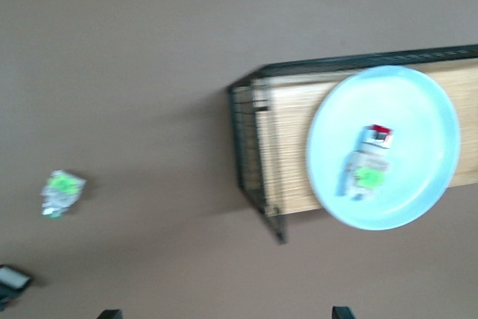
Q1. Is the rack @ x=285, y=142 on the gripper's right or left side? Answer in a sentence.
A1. With respect to the fingers, the rack @ x=285, y=142 is located on the right.

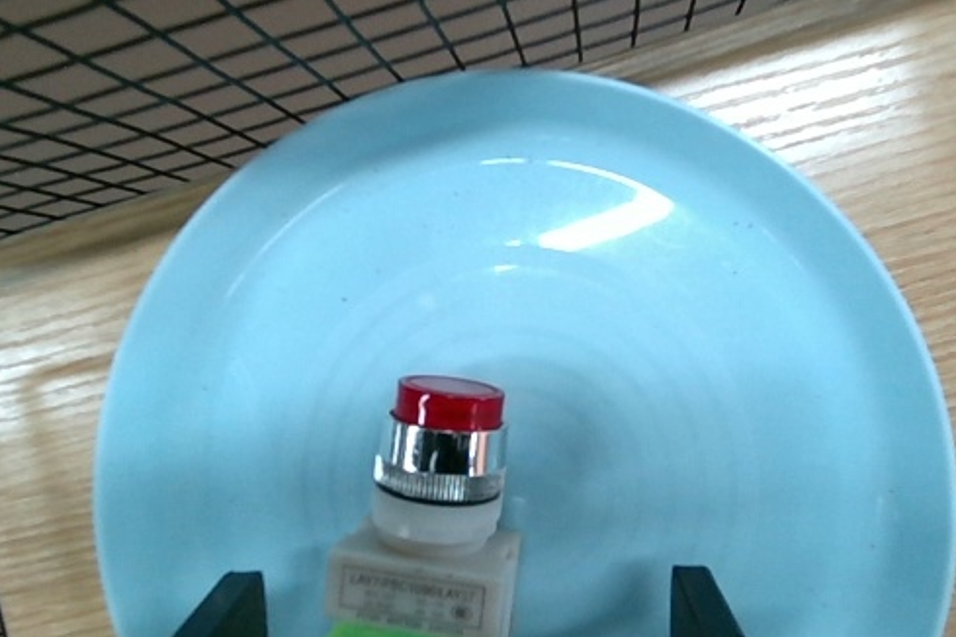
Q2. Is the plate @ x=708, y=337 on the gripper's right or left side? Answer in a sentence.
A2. With respect to the fingers, the plate @ x=708, y=337 is located on the right.

